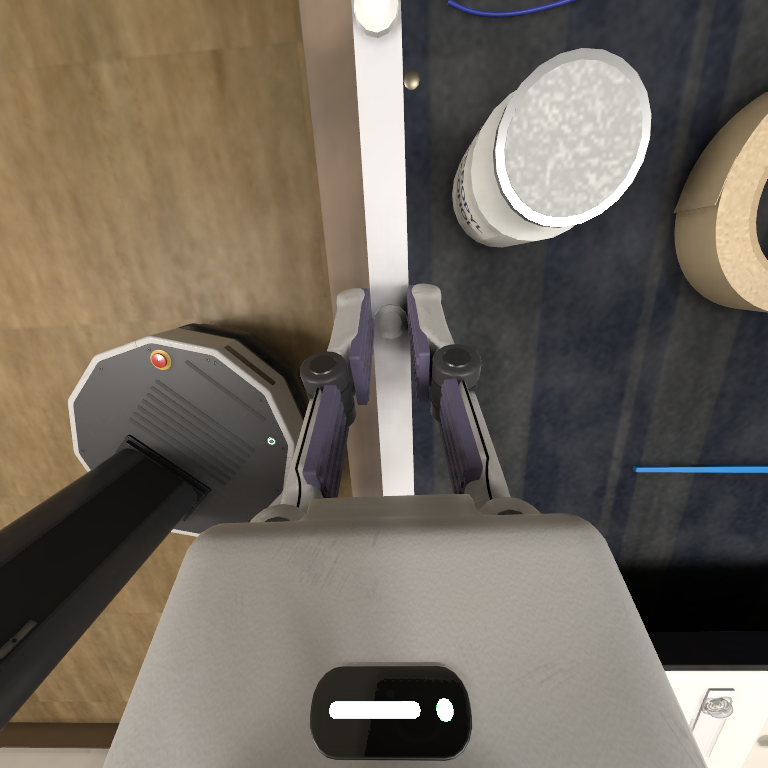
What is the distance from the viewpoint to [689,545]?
0.25 meters

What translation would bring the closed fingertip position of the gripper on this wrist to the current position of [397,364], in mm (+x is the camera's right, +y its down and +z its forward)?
(4, 12, 23)

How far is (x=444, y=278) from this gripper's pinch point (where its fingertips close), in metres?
0.08

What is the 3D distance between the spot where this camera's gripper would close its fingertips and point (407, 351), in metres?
0.02

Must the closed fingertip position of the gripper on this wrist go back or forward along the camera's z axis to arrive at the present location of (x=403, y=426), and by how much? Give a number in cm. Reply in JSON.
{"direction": "forward", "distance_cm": 3.3}

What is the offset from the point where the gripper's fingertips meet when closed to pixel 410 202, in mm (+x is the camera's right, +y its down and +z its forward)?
(12, -79, 48)

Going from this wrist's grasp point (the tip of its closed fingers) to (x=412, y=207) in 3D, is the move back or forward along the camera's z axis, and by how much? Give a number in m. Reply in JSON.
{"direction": "forward", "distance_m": 0.049}

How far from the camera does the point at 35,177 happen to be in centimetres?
85.8

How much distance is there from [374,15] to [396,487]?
0.19 meters

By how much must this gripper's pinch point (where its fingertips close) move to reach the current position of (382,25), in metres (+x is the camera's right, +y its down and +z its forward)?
(-0.003, -0.102, -0.021)

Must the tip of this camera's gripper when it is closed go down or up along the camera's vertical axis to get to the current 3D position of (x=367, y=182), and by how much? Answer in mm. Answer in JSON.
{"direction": "up", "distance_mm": 59}

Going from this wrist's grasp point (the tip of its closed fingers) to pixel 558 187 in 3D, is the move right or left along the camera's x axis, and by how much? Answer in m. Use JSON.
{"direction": "right", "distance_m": 0.057}

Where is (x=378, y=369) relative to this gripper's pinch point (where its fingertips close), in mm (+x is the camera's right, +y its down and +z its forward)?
(-5, 14, 24)

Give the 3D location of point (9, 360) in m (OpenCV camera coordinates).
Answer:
(-1.167, -0.073, 1.031)

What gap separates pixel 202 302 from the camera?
3.122 feet

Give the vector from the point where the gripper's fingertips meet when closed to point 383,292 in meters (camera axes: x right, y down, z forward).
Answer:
(-0.003, -0.019, 0.012)

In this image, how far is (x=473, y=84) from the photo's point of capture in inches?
6.48

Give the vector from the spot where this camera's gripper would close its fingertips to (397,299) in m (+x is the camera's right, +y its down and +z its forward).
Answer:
(0.003, -0.016, 0.013)
